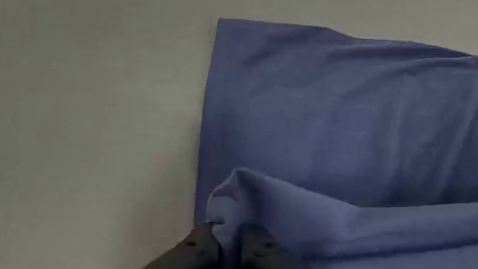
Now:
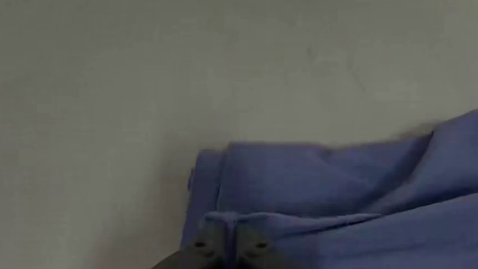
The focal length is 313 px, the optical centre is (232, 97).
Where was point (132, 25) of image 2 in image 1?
[73, 152]
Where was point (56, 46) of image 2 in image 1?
out of view
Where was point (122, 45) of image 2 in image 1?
[58, 186]
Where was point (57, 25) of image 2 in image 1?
out of view
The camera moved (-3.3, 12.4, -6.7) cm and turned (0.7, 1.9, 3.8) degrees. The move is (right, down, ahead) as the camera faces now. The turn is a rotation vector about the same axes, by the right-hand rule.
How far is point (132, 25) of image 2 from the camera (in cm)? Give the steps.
In image 1: (73, 152)
Lens distortion: too large to triangulate
Estimated depth ≈ 28.9 cm
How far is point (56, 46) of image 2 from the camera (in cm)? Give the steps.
In image 1: out of view, so can't triangulate
Estimated depth ≈ 26.8 cm
